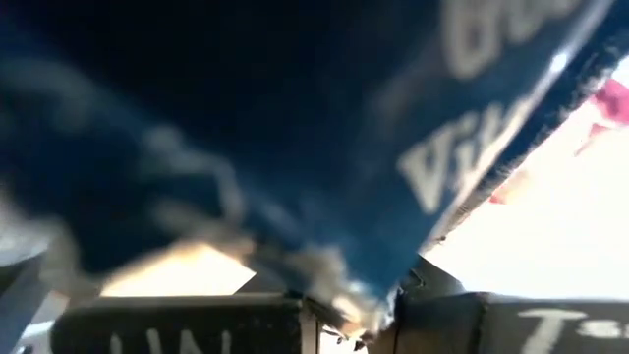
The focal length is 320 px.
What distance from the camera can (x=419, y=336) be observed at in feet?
0.170

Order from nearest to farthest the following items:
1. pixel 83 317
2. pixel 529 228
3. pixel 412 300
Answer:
pixel 83 317 < pixel 412 300 < pixel 529 228

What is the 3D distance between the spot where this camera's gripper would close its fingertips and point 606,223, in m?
0.458

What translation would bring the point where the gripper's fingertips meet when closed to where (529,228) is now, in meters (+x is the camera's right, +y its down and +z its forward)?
(0.248, 0.042, 0.273)

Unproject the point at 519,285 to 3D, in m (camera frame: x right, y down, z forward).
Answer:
(0.219, 0.114, 0.339)

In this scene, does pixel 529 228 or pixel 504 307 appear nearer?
pixel 504 307

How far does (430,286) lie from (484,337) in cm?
2.3

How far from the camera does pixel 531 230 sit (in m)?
0.381

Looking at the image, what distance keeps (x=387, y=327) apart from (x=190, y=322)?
0.045 metres

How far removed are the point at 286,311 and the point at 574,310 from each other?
3.2 centimetres

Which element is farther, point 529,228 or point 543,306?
point 529,228

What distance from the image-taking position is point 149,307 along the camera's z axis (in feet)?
0.114

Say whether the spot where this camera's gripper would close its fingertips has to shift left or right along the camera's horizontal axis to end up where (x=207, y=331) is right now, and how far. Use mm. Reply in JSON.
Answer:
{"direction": "left", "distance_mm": 22}

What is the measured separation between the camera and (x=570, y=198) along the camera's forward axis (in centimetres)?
41.5

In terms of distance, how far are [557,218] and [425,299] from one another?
1.460 ft

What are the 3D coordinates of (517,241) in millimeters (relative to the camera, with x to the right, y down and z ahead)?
(237, 74, 371)

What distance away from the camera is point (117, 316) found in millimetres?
34

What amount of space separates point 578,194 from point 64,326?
1.765 ft

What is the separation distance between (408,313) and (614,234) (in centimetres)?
48.6

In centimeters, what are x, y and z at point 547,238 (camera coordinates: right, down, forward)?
(27.7, 7.1, 37.6)

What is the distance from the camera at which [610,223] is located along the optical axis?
1.299ft

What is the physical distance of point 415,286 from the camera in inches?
2.39

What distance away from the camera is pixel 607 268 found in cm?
35.9

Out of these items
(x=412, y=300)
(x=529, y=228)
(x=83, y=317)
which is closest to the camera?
(x=83, y=317)

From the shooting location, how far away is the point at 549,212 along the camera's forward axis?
0.398 metres

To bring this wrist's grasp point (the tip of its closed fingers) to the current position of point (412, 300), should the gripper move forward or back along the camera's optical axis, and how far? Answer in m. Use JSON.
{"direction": "back", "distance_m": 0.054}

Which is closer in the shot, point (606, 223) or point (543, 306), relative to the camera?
point (543, 306)
